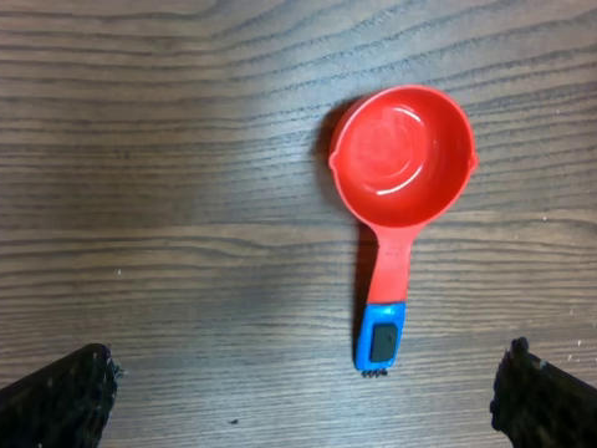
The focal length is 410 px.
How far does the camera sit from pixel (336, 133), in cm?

17.4 cm.

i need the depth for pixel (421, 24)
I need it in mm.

194 mm.

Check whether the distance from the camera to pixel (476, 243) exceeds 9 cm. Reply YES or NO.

YES.

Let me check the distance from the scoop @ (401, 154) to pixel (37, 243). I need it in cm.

18.1 cm.

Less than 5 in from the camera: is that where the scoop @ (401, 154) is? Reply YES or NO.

NO.

